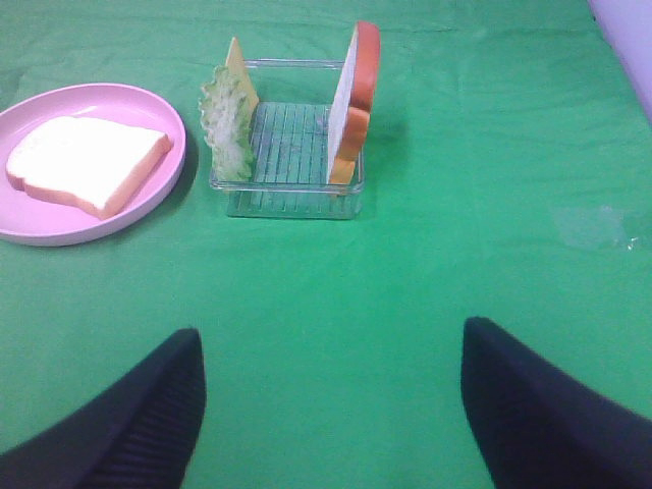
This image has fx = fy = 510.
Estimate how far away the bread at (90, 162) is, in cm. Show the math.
Real size ≈ 12.7 cm
Endpoints: (21, 140), (144, 179)
Size in pixels = √((144 − 21)² + (179 − 140)²) = 129 px
Depth = focal length × real size ÷ size in pixels = 510 × 12.7 ÷ 129 = 50.2 cm
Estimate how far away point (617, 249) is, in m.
0.445
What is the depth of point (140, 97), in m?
0.536
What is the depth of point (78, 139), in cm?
49.2
